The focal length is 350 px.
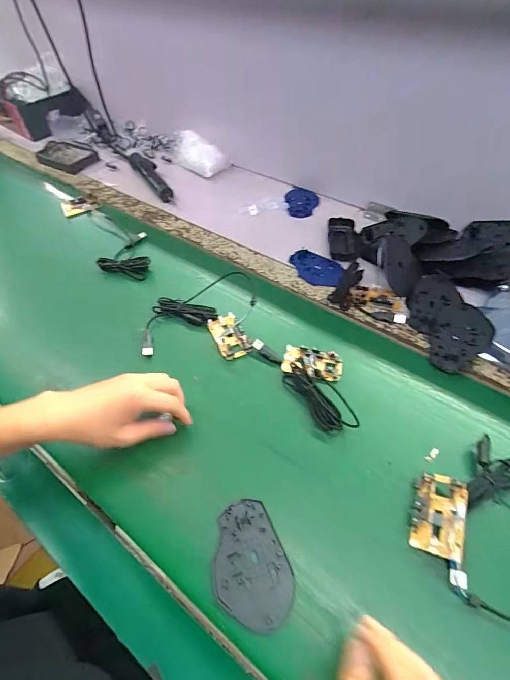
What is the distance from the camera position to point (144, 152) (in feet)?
3.059

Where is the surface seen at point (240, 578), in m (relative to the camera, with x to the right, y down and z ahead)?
(-0.015, 0.231, 0.335)

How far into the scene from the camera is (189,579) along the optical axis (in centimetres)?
33.9

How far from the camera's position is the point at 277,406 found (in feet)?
1.483

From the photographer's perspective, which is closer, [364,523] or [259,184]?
[364,523]

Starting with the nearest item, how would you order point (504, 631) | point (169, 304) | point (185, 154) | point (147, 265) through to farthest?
point (504, 631), point (169, 304), point (147, 265), point (185, 154)

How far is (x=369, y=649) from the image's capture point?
26.2cm

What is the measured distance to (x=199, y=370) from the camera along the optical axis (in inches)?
19.63

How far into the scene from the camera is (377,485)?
0.386 metres

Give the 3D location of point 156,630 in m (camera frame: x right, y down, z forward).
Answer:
(-0.090, 0.265, 0.315)

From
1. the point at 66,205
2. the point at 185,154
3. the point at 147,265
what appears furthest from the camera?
the point at 185,154

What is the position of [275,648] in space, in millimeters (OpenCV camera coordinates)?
(18, 274, 307)

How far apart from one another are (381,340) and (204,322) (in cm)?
26.9

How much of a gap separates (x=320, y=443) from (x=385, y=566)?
0.135m

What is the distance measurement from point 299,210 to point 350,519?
60.3 centimetres

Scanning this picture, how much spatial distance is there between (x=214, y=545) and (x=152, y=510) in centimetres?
8.1

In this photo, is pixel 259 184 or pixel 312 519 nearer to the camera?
pixel 312 519

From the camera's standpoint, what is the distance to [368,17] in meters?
0.720

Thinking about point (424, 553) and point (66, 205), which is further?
point (66, 205)

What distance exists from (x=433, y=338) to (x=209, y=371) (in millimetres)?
329

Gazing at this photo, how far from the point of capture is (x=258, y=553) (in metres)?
0.347

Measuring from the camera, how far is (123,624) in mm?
320

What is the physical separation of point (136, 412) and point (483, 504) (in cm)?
38.1
